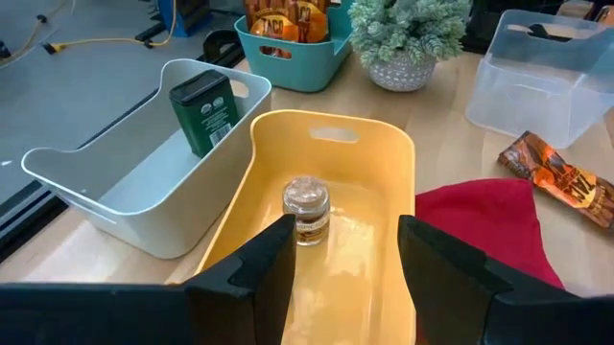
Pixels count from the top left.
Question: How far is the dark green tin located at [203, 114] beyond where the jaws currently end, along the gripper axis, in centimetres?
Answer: 22.2

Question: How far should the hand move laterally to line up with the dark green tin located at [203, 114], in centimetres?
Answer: 11.9 to the left

